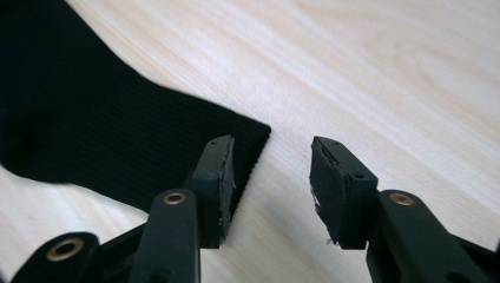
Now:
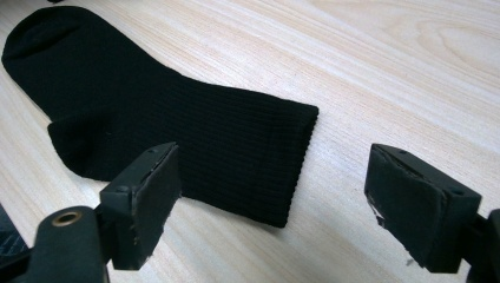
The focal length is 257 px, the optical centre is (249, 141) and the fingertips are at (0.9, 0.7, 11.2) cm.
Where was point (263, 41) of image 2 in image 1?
[245, 43]
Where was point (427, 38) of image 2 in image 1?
[402, 58]
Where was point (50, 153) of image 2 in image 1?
out of view
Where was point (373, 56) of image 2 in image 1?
[351, 71]
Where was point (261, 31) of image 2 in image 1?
[244, 31]
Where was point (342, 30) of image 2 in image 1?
[324, 39]
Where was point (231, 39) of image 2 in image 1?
[212, 36]
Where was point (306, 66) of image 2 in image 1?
[285, 75]
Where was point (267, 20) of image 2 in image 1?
[251, 19]
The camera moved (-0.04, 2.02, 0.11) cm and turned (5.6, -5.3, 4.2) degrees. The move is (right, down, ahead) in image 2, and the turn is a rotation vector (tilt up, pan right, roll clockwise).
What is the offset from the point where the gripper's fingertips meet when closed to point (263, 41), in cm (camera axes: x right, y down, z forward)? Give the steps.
Match in image 1: (245, 43)
Lens distortion: small
Without the rotation = (245, 43) rotated by (-5.6, 5.3, -4.2) degrees = (262, 70)
Shift in y = 70 - 41 = 29 px
Pixels from centre = 70 - 141 = -71 px
Depth = (focal length * move down - pixels from centre * move ahead) / shift = (257 * 2.02 - (-71) * 0.11) / 29 = (519.14 - (-7.81)) / 29 = 526.95 / 29 = 18.2 cm
Right of the camera = (x - centre x) * depth / focal length = (263 - 249) * 18.2 / 257 = 1.0 cm
Down from the camera = (y - centre y) * depth / focal length = (41 - 141) * 18.2 / 257 = -7.1 cm
From the fingertips = (right, down, depth) - fingertips = (1.0, -7.1, 18.2) - (0.9, 0.7, 11.2) = (0.1, -7.8, 7.0) cm
Would the fingertips close on that exact spot? no
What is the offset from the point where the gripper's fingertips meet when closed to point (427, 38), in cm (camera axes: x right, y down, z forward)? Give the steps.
Match in image 1: (402, 58)
Lens distortion: small
Without the rotation = (402, 58) rotated by (-5.6, 5.3, -4.2) degrees = (425, 69)
Shift in y = 69 - 38 = 31 px
Pixels from centre = 69 - 141 = -72 px
Depth = (focal length * move down - pixels from centre * move ahead) / shift = (257 * 2.02 - (-72) * 0.11) / 31 = (519.14 - (-7.92)) / 31 = 527.06 / 31 = 17.0 cm
Right of the camera: about 11.9 cm
Down from the camera: about -6.9 cm
From the fingertips = (right, down, depth) - fingertips = (11.9, -6.9, 17.0) - (0.9, 0.7, 11.2) = (11.0, -7.6, 5.8) cm
Would the fingertips close on that exact spot? no
